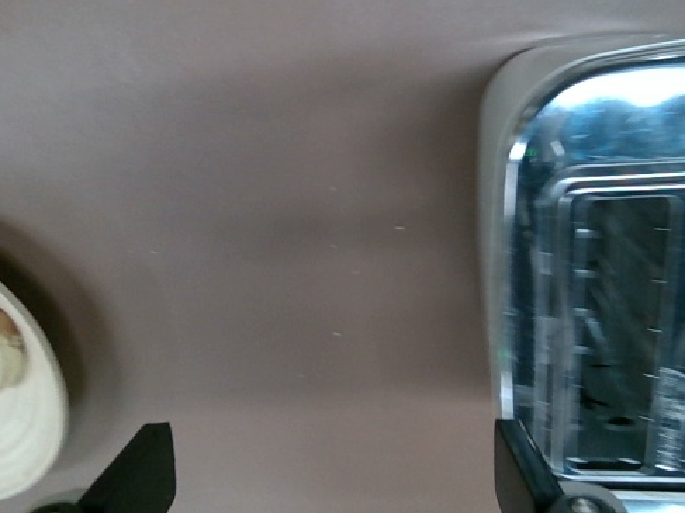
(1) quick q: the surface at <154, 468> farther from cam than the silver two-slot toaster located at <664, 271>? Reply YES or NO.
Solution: NO
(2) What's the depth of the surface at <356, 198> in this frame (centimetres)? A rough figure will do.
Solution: Roughly 43 cm
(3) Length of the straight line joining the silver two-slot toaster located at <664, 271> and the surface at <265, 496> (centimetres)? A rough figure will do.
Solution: Roughly 47 cm
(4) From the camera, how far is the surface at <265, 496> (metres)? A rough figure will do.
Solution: Roughly 0.57 m
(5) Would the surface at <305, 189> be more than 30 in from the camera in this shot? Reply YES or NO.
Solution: NO
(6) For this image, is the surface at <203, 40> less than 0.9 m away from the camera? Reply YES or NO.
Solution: YES
